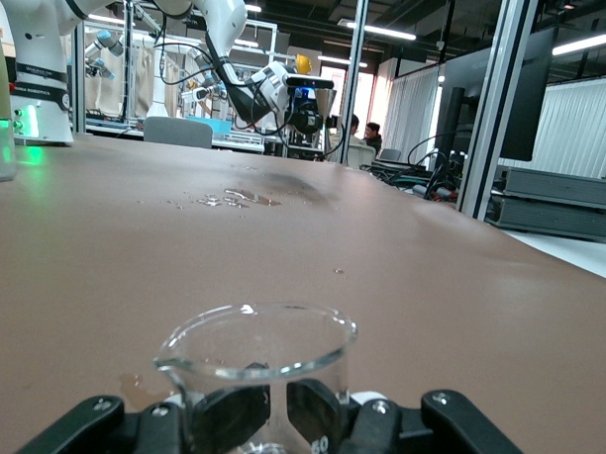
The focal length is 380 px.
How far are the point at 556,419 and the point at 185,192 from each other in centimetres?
56.7

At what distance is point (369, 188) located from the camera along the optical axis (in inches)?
40.00

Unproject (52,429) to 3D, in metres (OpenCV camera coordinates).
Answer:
(-0.060, 0.049, 0.091)

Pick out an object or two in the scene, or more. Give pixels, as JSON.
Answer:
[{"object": "clear glass beaker", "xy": [256, 373]}]

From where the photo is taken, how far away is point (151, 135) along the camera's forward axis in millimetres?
2542

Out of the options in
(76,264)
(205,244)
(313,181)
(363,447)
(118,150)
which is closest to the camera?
(363,447)

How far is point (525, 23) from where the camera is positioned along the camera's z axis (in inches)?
24.11

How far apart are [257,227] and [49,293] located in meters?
0.253

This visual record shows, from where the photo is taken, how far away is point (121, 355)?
189 millimetres

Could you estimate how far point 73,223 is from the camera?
1.277 feet

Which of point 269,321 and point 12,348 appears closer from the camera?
point 269,321

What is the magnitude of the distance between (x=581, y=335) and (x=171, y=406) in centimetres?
30.0

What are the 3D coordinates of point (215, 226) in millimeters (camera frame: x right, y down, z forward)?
(-103, -1, 452)

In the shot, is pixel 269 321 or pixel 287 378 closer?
pixel 287 378

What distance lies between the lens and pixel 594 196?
730mm

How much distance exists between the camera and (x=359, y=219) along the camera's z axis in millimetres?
602

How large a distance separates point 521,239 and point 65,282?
69.8 centimetres

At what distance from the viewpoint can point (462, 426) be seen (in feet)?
0.298
